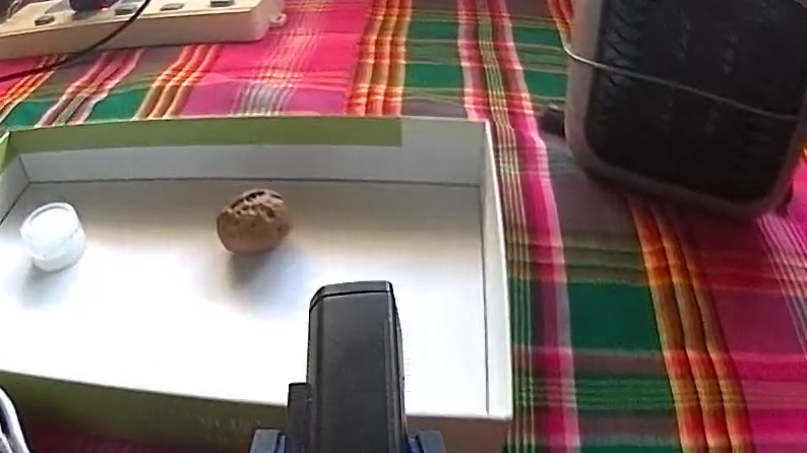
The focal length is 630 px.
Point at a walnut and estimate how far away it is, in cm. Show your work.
Location: (254, 218)
Edge pixels: (223, 246), (285, 201)
Size in pixels = sqrt((285 - 223)**2 + (246 - 201)**2) = 77 px
True size ~ 3.0 cm
Distance from the camera = focal length * true size / size in pixels = 630 * 3.0 / 77 = 24.5 cm
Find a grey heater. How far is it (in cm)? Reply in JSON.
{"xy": [700, 59], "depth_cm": 20.9}
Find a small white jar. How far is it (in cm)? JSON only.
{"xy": [54, 235], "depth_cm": 24.9}
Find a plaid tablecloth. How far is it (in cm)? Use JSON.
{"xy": [752, 425], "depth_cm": 18.2}
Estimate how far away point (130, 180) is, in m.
0.30
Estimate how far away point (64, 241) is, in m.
0.25
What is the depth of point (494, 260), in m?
0.22
